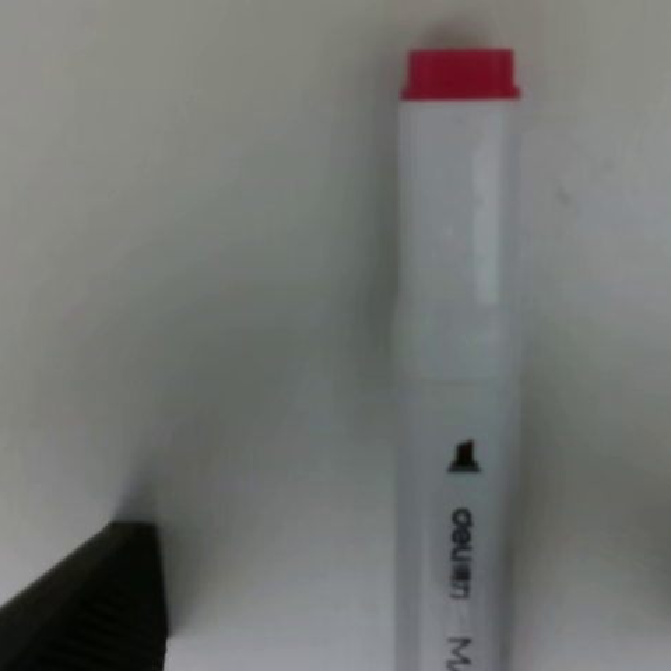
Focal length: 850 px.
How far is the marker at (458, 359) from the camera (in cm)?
10.4
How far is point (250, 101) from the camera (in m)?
0.10
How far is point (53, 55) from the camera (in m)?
0.10
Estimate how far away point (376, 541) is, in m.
0.12
